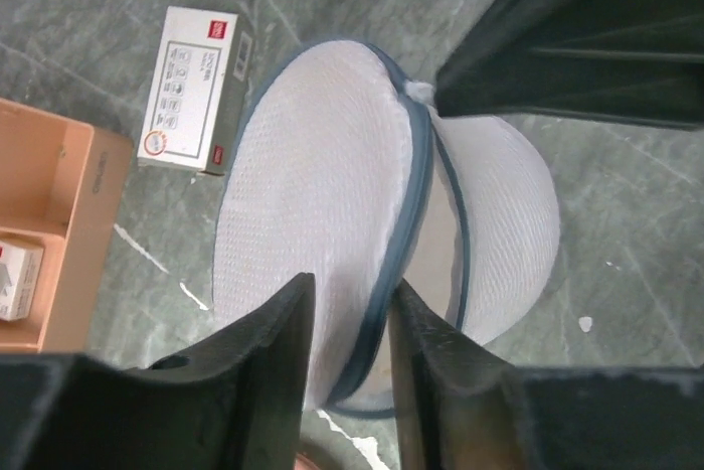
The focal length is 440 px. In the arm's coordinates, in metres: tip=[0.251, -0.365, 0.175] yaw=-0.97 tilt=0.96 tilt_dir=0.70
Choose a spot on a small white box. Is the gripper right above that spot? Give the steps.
Small white box: pixel (13, 263)
Going straight down, the gripper lands at: (351, 282)
Offset right in the image ~ -0.270 m
Offset up in the image ~ 0.003 m
Image right, in the arm's axes = (cos(yaw), sin(yaw)) = (cos(-0.97), sin(-0.97)) = (0.565, -0.825)
Image up, in the arm's axes = (-sin(yaw), cos(yaw)) = (0.825, 0.565)
Move = offset right * image right + offset up * image up = -0.270 * (0.565, -0.825) + 0.003 * (0.825, 0.565) = (-0.150, 0.224) m
Goal = tip + move = (0.251, -0.365) + (-0.150, 0.224) = (0.101, -0.141) m
Distance to move = sqrt((-0.150)**2 + 0.224**2) = 0.270 m
Lined up (within 0.02 m)? 0.270 >= 0.02, so no
